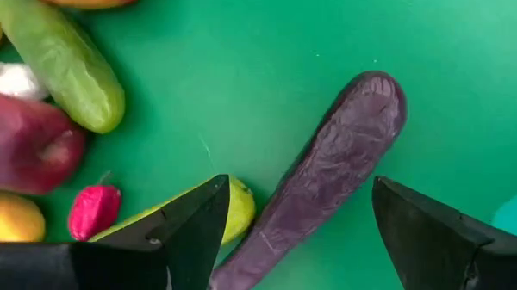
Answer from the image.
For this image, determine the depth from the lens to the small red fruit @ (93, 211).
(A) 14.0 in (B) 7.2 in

(B) 7.2 in

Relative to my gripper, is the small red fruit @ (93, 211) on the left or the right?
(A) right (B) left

(B) left

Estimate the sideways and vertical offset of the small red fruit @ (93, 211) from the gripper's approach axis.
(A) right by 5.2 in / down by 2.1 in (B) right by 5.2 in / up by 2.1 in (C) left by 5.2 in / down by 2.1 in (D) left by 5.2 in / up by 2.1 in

(C) left by 5.2 in / down by 2.1 in

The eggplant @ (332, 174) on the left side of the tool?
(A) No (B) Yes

(A) No

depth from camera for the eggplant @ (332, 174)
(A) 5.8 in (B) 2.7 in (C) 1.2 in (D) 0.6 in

(A) 5.8 in

